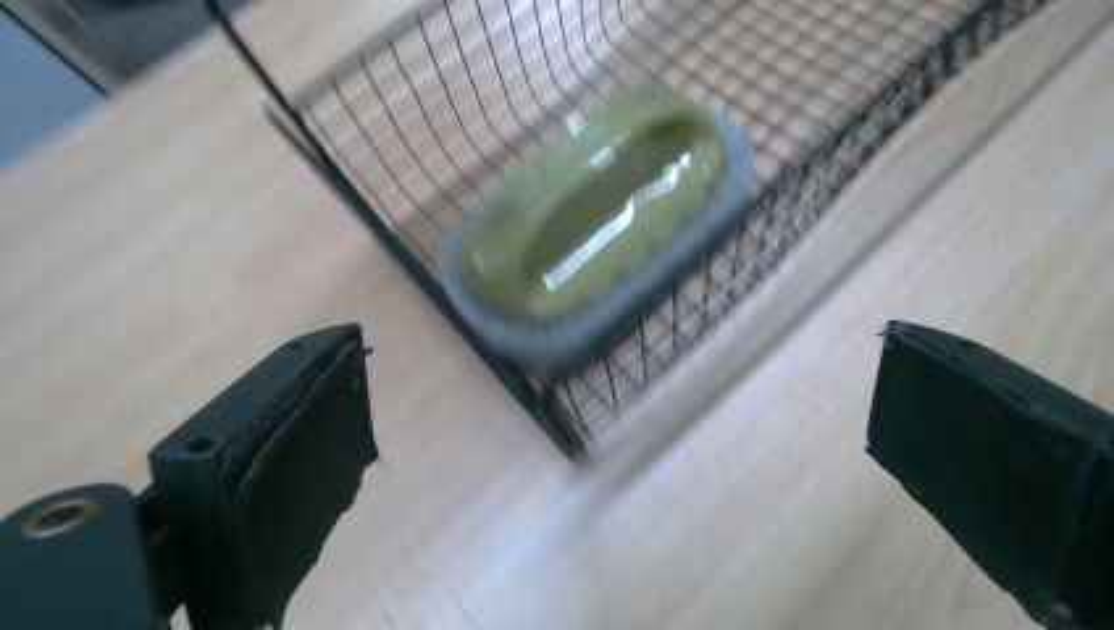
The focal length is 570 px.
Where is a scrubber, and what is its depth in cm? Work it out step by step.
Position in the image: (613, 213)
Edge pixels: (482, 338), (714, 113)
Span in pixels = √((714 - 482)² + (338 - 113)²) = 323 px
True span ≈ 12.7 cm
Distance from the camera = focal length × true span / span in pixels = 570 × 12.7 / 323 = 22.4 cm
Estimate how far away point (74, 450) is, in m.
0.25
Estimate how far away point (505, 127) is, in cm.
28.3
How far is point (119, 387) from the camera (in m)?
0.26
